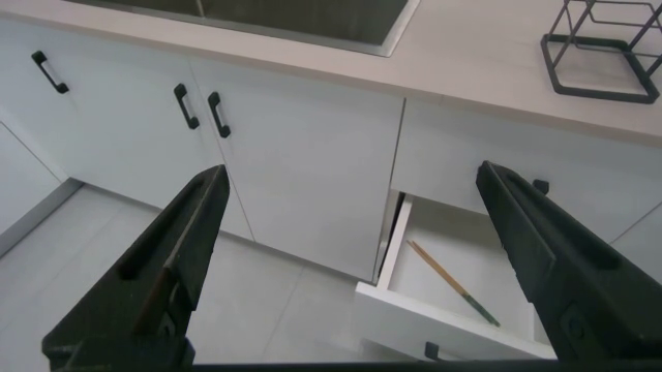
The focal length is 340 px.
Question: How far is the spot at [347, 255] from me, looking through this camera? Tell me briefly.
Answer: Maybe 877 mm.

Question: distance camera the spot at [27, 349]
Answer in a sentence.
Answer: The spot at [27, 349] sits about 969 mm away.

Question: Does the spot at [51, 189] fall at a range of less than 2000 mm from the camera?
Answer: Yes.

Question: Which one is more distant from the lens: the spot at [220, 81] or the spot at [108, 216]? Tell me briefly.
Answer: Looks like the spot at [108, 216].

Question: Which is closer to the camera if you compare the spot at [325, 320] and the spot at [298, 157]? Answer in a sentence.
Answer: That would be the spot at [298, 157].

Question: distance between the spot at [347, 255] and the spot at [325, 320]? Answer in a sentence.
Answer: The distance is about 245 mm.

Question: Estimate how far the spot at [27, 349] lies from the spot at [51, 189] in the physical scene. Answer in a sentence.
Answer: I'd say 511 mm.

